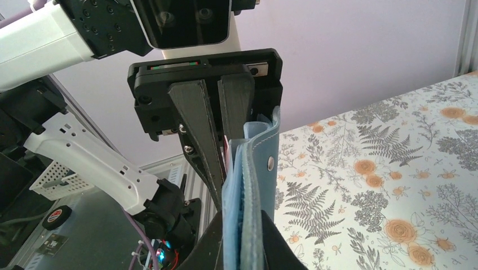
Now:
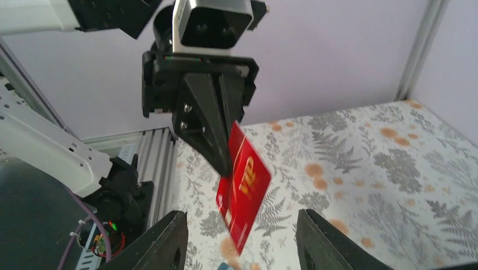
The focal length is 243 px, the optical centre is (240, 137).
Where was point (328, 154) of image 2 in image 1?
[379, 147]
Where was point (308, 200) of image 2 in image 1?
[362, 200]
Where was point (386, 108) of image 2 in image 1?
[445, 86]
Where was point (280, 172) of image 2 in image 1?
[327, 174]
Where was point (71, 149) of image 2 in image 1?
[121, 172]
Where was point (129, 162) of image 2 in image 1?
[177, 183]
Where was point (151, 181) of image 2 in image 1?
[199, 199]
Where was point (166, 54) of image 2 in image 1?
moved
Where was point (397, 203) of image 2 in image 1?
[477, 193]
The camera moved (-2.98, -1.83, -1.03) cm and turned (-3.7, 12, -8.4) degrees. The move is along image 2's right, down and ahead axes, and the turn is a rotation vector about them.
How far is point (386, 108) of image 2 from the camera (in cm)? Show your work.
In image 1: (445, 86)
Lens distortion: small
With the camera's turn undone = (445, 86) rotated by (3.7, -12, 8.4) degrees = (377, 101)
Shift in x = 377 − 386 = -9 px, too small to triangulate
Depth ≈ 69.4 cm
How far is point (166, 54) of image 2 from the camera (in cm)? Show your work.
In image 1: it moved, so can't triangulate
Depth ≈ 18.9 cm
